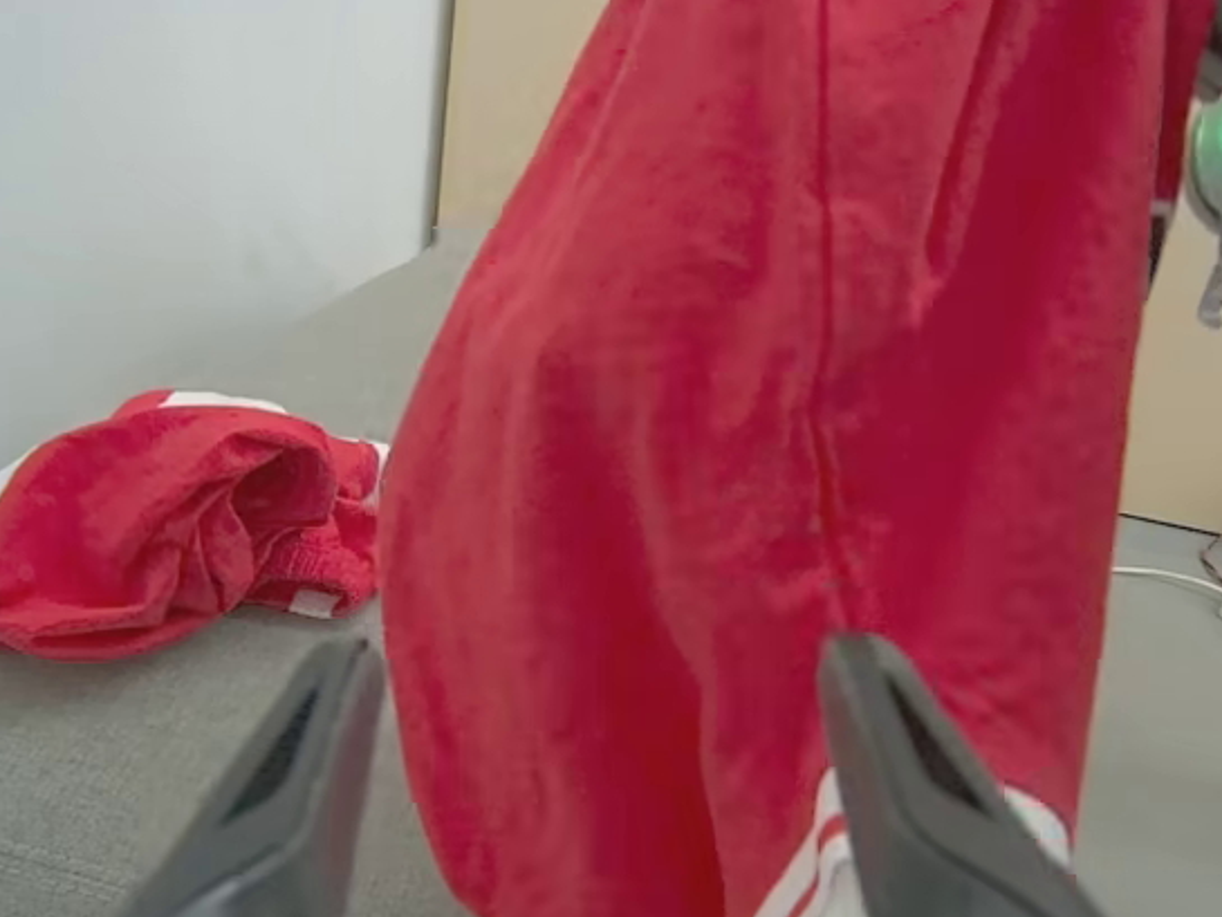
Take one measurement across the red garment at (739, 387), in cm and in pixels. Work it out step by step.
True size ≈ 13.5 cm
Opposite edges: (438, 335), (1123, 454)
Size in the image = sqrt((1123 - 438)^2 + (454 - 335)^2) = 695 px
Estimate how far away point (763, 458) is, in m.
0.18
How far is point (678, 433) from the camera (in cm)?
19.1
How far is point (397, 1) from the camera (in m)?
1.32
